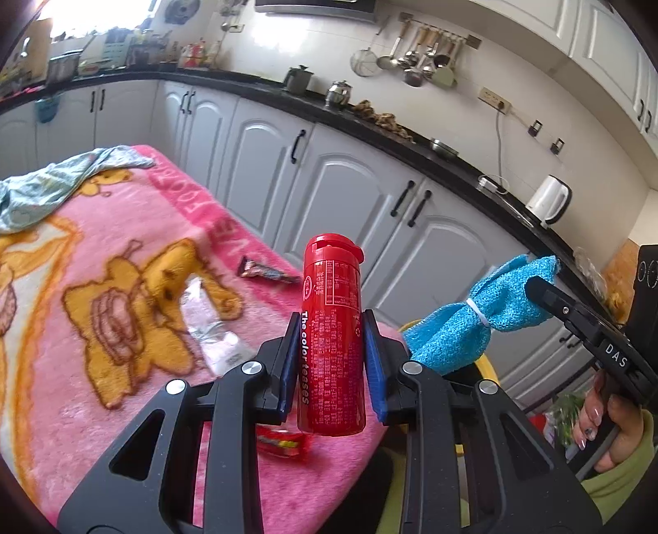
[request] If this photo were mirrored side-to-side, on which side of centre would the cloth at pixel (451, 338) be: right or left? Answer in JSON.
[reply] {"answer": "left"}
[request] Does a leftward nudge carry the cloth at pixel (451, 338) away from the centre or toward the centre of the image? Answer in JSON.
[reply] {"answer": "toward the centre"}
